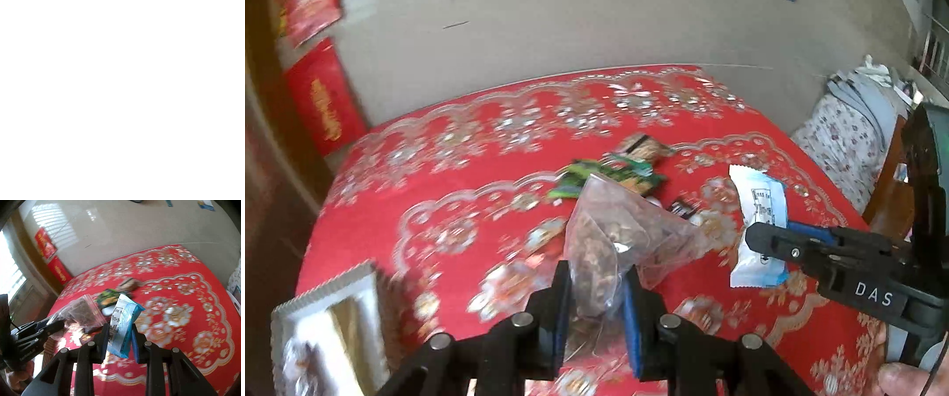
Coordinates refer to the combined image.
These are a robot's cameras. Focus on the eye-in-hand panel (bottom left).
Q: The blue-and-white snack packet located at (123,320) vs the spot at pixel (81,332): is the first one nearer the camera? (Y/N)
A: Y
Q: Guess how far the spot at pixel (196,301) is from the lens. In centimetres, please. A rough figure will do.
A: 17 cm
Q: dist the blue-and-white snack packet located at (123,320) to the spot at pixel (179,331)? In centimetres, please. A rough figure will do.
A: 12 cm
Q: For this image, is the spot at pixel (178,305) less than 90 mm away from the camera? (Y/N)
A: N
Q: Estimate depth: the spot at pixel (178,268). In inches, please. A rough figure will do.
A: 10 in
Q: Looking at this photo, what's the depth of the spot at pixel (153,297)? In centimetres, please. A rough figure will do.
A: 23 cm
